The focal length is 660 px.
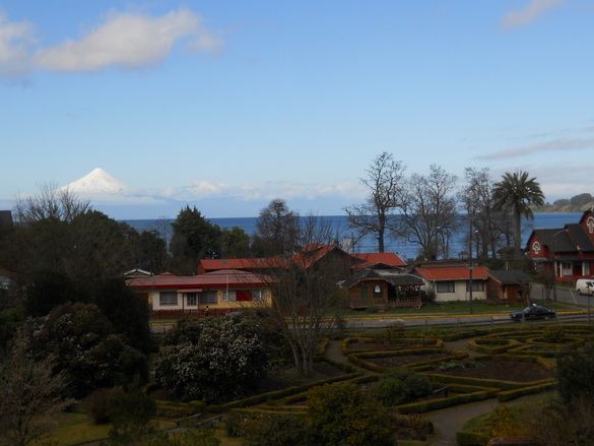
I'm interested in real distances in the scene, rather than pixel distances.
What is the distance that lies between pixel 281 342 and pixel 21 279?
26.0 meters

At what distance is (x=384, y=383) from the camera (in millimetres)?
27648

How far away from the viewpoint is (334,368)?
35.9 metres

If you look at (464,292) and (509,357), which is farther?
(464,292)

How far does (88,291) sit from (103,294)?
147 centimetres

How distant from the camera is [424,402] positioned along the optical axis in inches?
1047

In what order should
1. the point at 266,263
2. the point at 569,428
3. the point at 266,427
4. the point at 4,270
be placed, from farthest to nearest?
1. the point at 4,270
2. the point at 266,263
3. the point at 266,427
4. the point at 569,428

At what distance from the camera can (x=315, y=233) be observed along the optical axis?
149 feet

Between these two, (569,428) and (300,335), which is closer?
(569,428)

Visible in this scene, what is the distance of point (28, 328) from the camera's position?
32.6m

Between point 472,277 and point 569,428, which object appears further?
point 472,277

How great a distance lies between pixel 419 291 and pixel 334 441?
3990cm

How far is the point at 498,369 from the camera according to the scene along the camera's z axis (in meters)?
33.0

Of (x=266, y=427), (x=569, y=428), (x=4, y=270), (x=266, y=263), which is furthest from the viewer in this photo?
(x=4, y=270)

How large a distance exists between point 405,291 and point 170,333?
3141 cm

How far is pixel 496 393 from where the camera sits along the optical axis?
28.4m

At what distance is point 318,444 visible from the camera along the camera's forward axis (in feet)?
68.8

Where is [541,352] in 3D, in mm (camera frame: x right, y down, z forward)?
(12868, 6796, 35303)

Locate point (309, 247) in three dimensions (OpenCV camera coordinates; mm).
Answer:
(756, 1535, 41622)

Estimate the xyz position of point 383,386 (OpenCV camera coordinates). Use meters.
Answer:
(3.56, 6.76, 27.52)

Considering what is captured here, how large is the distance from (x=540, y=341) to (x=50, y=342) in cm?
2697

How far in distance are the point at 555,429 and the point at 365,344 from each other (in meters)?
25.2

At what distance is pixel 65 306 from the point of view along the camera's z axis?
33.6 metres
